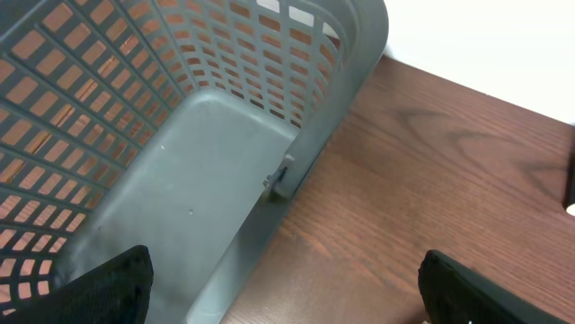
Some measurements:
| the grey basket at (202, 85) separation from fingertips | 41.6 cm |
